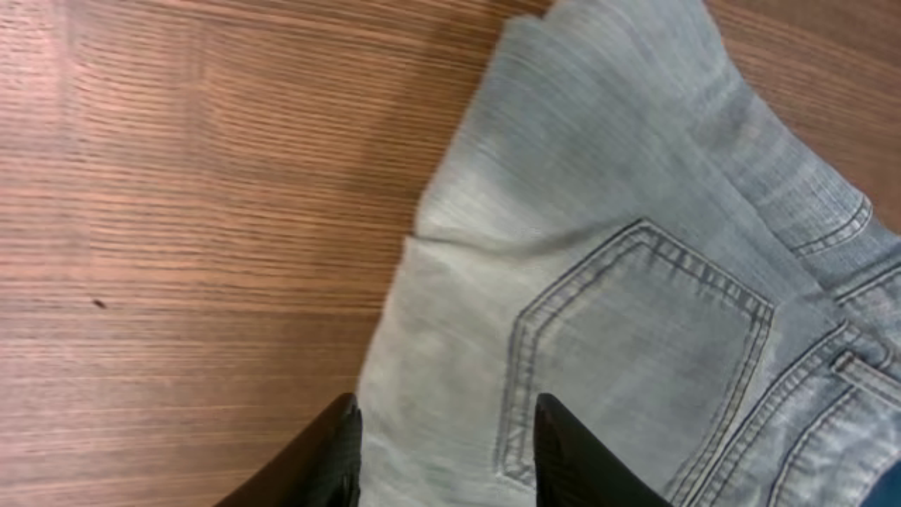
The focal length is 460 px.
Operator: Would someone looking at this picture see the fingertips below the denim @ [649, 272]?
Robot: Yes.
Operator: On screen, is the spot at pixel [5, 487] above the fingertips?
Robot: No.
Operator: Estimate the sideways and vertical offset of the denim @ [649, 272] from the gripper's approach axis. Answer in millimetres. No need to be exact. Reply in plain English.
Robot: Aligning the claw with the denim @ [649, 272] in the gripper's own frame takes 99 millimeters to the right and 35 millimeters down.
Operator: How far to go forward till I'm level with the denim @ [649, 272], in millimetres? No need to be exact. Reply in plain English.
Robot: 129 millimeters more.
